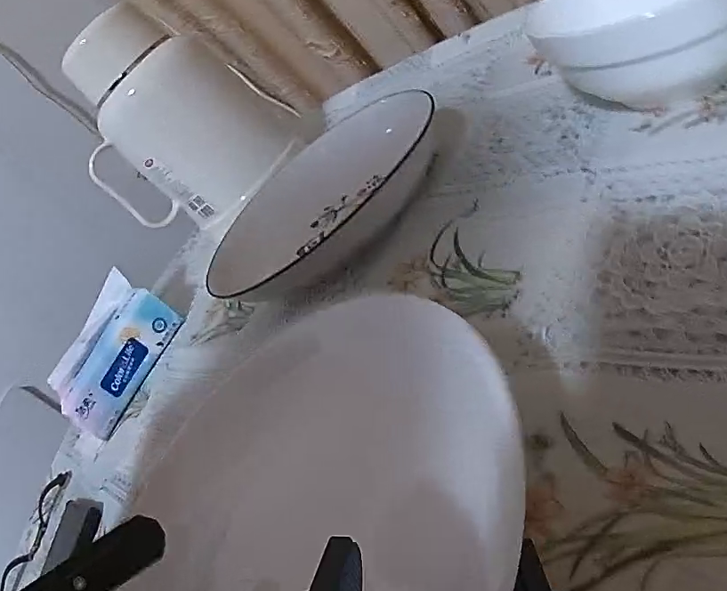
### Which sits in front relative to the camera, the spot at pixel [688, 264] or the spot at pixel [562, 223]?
the spot at pixel [688, 264]

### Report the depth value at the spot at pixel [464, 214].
0.260 m

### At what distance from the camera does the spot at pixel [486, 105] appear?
0.339 m

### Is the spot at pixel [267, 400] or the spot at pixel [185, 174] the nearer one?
the spot at pixel [267, 400]

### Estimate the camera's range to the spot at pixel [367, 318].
0.196 m

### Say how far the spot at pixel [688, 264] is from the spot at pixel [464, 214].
0.123 m

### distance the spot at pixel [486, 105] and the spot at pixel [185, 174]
0.252 m

